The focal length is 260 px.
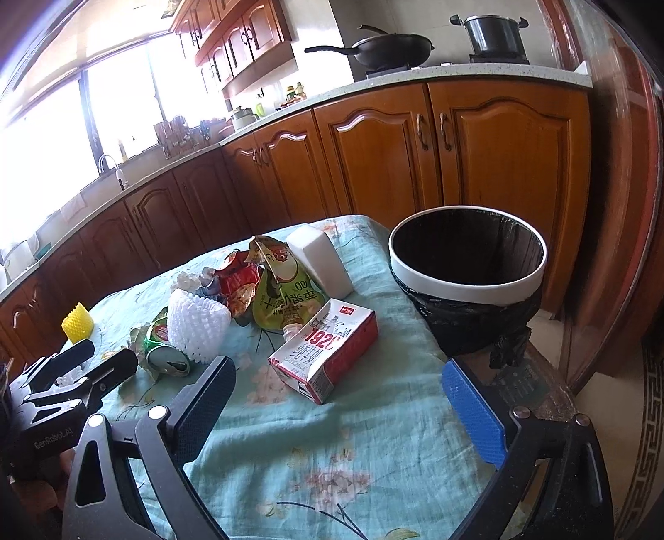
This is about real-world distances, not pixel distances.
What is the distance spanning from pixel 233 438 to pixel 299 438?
0.182 feet

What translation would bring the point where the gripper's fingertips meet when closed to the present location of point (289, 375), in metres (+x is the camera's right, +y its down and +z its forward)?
(-0.036, 0.030, 0.050)

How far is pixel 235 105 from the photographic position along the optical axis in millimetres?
1778

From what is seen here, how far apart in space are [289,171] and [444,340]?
1.085 m

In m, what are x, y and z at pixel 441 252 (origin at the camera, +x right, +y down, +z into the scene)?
(0.161, -0.051, 0.371)

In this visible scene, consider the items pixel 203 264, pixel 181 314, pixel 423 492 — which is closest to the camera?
pixel 423 492

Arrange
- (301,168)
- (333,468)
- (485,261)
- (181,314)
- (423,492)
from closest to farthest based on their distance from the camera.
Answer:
(423,492), (333,468), (181,314), (485,261), (301,168)

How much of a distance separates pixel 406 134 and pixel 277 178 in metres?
0.735

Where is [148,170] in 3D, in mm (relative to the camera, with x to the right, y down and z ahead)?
(-1363, -832, 1338)

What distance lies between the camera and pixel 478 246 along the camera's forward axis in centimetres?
35.1

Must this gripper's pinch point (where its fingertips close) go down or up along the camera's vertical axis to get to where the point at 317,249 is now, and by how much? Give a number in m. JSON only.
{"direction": "up", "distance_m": 0.070}

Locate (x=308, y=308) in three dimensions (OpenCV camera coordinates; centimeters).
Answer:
(-2.9, 2.3, 26.0)

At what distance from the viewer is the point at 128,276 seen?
1.135m

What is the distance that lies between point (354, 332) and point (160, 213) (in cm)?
153.2

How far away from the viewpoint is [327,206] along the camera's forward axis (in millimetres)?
1075

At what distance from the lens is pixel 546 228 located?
0.520 m

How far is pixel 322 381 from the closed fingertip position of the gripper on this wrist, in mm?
58

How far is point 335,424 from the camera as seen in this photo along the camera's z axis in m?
0.161

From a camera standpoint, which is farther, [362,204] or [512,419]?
[362,204]

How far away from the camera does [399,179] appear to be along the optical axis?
766 mm

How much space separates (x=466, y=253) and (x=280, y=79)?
1831 millimetres

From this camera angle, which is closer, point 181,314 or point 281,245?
point 181,314

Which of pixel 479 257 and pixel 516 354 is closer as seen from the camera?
pixel 516 354

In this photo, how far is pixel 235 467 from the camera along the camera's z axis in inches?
5.67

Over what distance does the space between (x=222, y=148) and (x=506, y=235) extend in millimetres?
1610

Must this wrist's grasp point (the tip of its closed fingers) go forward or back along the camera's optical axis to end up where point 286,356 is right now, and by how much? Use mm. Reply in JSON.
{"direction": "forward", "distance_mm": 63}

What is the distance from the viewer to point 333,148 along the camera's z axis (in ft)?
2.804
